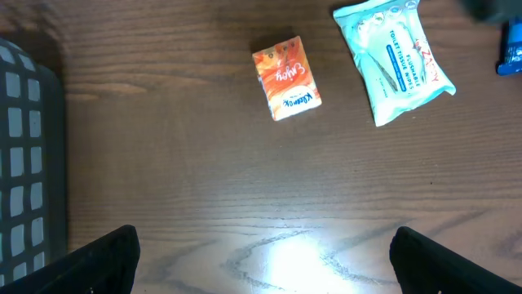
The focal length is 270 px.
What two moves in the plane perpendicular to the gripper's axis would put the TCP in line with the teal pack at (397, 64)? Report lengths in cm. right by 14.6; up by 2.8
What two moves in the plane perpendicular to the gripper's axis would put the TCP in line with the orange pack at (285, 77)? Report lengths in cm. right by 2.3; up by 1.7
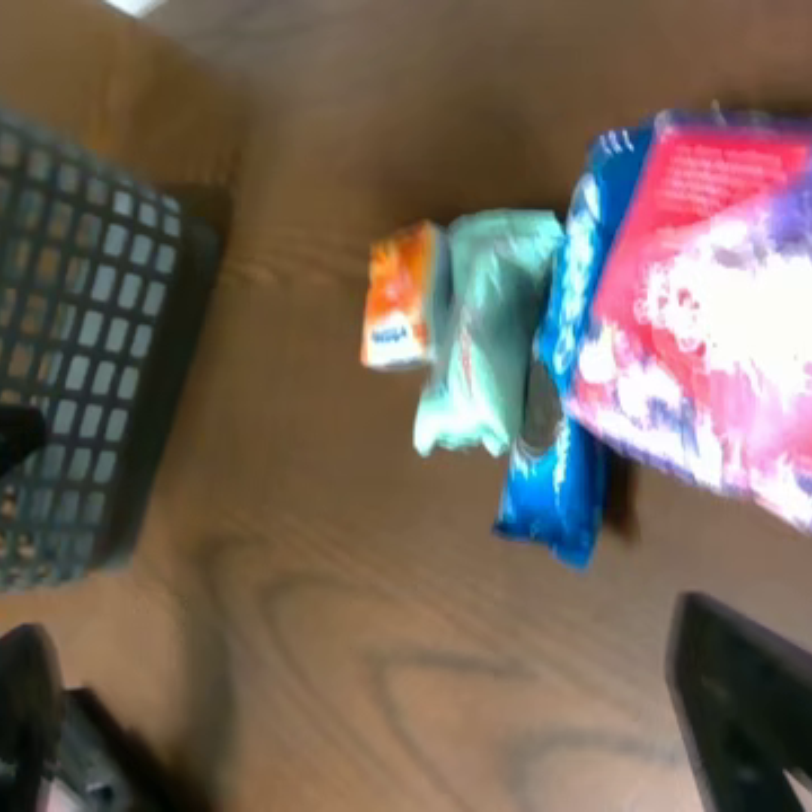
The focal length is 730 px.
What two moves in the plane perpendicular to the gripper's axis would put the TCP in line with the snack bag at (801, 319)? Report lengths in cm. right by 13.5; up by 0.4
